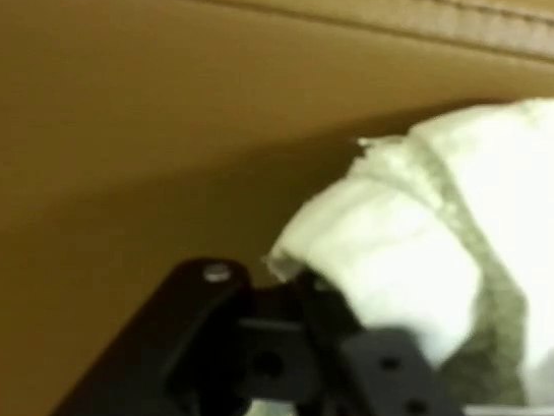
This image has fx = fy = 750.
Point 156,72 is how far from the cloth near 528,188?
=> I'd say 6.7 cm.
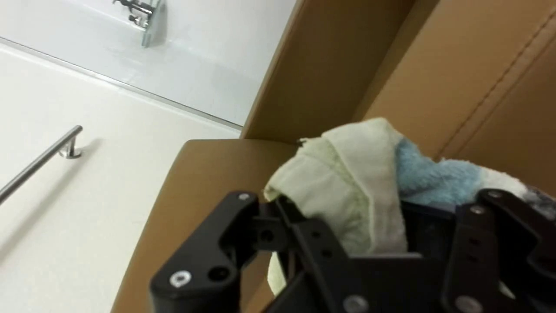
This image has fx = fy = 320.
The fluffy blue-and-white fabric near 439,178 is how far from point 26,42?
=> I'd say 161.8 cm.
